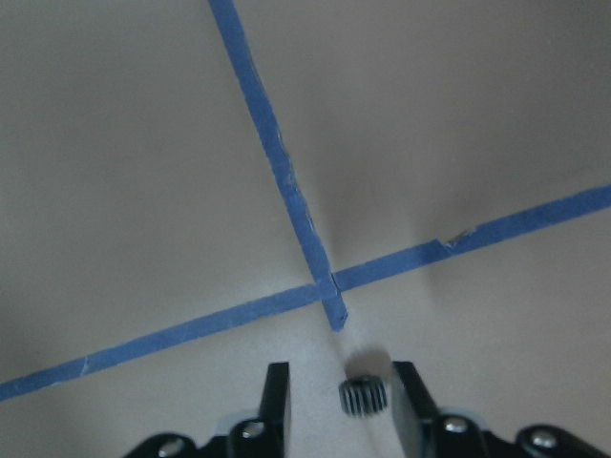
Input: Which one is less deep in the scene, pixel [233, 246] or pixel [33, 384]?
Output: Pixel [233, 246].
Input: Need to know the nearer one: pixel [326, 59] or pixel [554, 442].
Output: Pixel [554, 442].
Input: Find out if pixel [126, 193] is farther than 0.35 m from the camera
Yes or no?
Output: No.
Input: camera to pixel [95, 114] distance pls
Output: Around 0.206 m.
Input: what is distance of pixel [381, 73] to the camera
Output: Around 0.185 m.
